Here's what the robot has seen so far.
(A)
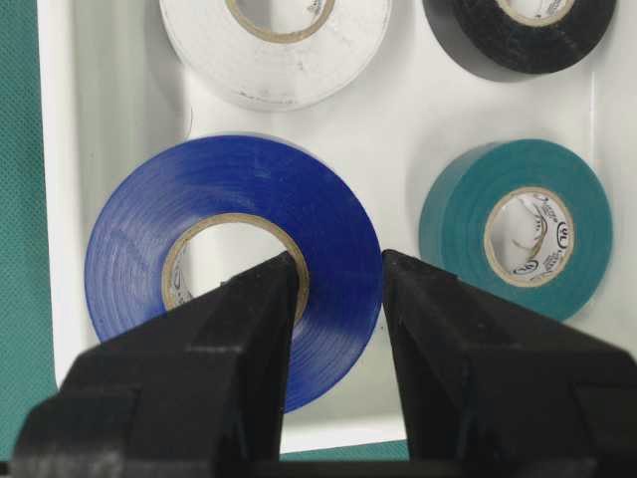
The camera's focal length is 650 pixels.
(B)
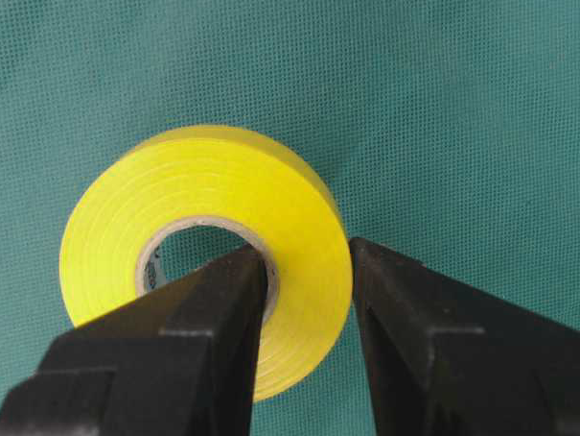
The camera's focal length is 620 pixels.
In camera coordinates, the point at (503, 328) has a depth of 9cm.
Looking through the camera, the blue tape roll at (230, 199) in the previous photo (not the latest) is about 16cm away.
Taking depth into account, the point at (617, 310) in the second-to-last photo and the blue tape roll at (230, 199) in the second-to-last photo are 17cm apart.
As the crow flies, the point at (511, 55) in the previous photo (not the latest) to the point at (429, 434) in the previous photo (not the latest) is 16cm.
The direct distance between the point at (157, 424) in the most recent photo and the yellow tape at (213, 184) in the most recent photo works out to 6cm.
